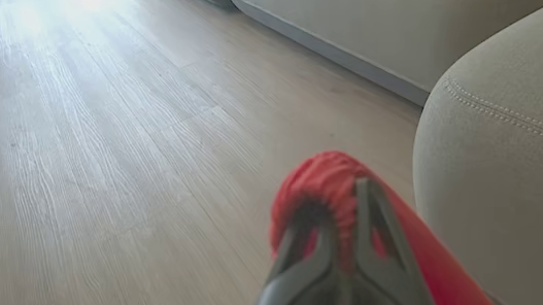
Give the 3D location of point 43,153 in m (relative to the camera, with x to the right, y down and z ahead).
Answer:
(-0.569, 0.000, 1.378)

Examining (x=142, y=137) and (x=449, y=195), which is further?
(x=142, y=137)

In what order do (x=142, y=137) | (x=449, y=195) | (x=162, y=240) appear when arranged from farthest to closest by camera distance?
1. (x=142, y=137)
2. (x=162, y=240)
3. (x=449, y=195)

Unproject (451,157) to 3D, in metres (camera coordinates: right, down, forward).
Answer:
(0.190, 0.005, 0.512)

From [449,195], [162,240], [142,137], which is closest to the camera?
[449,195]

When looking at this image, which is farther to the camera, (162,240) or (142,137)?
(142,137)

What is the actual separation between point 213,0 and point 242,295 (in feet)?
4.428

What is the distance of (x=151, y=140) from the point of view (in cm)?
128.3

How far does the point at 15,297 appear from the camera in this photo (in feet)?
3.163

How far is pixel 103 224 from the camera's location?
1.062 metres

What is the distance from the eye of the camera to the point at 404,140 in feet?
3.283

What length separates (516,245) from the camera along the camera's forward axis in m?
0.471

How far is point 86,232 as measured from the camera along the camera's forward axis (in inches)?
41.83

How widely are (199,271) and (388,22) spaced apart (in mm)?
569

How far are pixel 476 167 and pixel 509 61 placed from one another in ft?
0.383

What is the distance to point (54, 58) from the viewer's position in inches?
77.27

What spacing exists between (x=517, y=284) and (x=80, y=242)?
82.3 cm

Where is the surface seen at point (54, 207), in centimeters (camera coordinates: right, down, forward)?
(-45.7, 11.6, 116.1)

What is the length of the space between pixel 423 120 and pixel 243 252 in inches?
17.58

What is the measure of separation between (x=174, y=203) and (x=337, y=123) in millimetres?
382

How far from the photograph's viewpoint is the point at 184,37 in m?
1.801

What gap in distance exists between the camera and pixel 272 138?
1147mm
